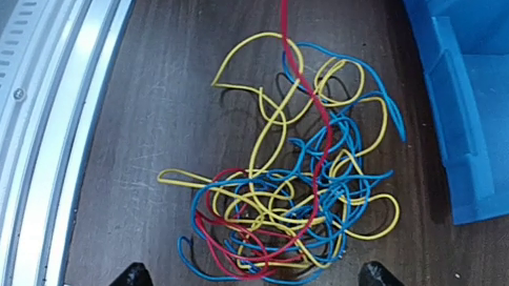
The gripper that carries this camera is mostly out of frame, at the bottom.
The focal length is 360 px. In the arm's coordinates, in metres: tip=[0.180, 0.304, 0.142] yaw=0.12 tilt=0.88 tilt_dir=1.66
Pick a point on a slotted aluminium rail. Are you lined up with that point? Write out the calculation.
Slotted aluminium rail: at (44, 107)
Spot straight below the gripper: (248, 273)
Gap right in the picture ≈ -0.161 m
Gap up in the picture ≈ 0.115 m
Picture right, in the arm's axes = (cos(yaw), sin(yaw)) = (cos(0.12), sin(0.12)) = (0.993, 0.120)
Picture up, in the arm's axes = (-sin(yaw), cos(yaw)) = (-0.120, 0.993)
Move = gap right * picture right + gap up * picture up = -0.161 * (0.993, 0.120) + 0.115 * (-0.120, 0.993) = (-0.174, 0.095) m
Goal = tip + move = (0.180, 0.304) + (-0.174, 0.095) = (0.006, 0.399) m
Length of the move = sqrt((-0.174)^2 + 0.095^2) = 0.198 m
Lined up (within 0.02 m)? 0.198 >= 0.02, so no
